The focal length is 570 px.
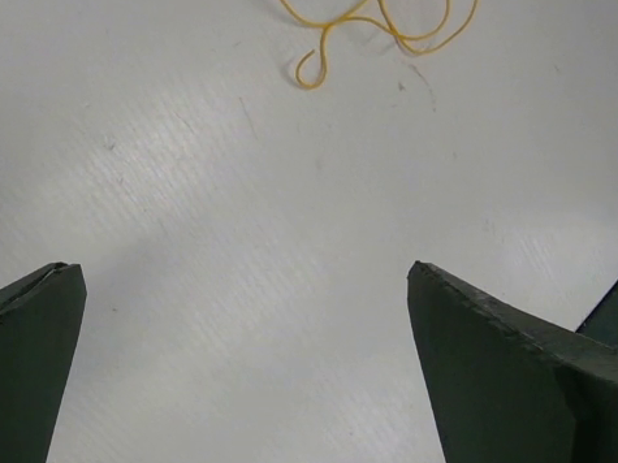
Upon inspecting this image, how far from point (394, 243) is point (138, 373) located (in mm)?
171

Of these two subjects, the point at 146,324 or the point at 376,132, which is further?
the point at 376,132

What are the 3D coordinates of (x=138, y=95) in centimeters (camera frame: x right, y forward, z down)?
(-8.7, 27.8, -6.9)

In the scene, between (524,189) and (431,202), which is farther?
(524,189)

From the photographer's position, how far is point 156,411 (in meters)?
0.29

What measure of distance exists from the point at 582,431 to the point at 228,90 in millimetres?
259

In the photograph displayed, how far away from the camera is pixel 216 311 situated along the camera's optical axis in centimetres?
30.6

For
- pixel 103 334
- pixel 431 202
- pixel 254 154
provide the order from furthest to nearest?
pixel 431 202
pixel 254 154
pixel 103 334

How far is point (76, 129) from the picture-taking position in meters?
0.27

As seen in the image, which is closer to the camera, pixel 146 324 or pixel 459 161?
pixel 146 324

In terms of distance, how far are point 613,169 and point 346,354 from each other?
263mm

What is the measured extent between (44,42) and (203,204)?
11.2cm

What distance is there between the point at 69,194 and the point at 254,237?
0.10 meters

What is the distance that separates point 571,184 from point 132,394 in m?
0.34

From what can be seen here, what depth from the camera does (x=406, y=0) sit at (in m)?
0.35

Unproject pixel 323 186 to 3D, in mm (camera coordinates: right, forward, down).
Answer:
(8, 332, -26)

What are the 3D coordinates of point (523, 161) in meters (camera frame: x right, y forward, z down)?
(0.148, 0.407, -0.049)

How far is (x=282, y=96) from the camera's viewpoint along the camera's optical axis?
1.039 feet

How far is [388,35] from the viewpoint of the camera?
0.35m

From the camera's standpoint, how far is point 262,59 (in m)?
0.31

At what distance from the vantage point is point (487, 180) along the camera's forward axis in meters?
0.39

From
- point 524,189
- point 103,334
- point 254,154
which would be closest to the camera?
point 103,334

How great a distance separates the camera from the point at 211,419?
309mm
